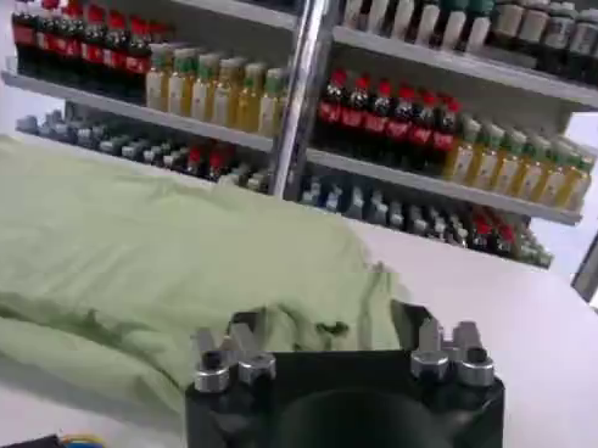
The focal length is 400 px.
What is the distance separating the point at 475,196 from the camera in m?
1.223

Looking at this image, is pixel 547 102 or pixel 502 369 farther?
pixel 547 102

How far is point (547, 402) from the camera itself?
0.301 m

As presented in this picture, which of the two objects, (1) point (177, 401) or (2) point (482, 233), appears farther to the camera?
(2) point (482, 233)

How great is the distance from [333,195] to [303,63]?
1.490 ft

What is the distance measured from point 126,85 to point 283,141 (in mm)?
561

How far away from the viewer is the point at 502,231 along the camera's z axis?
1317mm

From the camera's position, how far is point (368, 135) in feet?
4.109

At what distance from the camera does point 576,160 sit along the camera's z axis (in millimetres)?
1177

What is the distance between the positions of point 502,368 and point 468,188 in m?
0.980

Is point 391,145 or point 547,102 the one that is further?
point 547,102

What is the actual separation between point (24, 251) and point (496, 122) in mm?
1521

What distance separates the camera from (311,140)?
4.144 ft

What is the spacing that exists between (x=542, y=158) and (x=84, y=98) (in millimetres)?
1421

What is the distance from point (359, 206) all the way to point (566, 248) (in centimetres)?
108.8

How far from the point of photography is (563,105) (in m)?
1.426

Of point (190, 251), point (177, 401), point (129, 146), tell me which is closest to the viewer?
point (177, 401)

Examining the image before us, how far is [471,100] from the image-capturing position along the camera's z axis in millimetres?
1444

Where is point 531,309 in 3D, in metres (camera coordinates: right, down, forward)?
(0.266, 0.098, 0.442)

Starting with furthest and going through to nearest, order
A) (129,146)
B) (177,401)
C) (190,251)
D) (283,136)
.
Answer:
1. (129,146)
2. (283,136)
3. (190,251)
4. (177,401)

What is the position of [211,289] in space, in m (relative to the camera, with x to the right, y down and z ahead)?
(-0.074, 0.055, 0.348)

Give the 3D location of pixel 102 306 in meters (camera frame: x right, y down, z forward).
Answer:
(-0.141, 0.059, 0.297)

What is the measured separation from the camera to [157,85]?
1.278 m
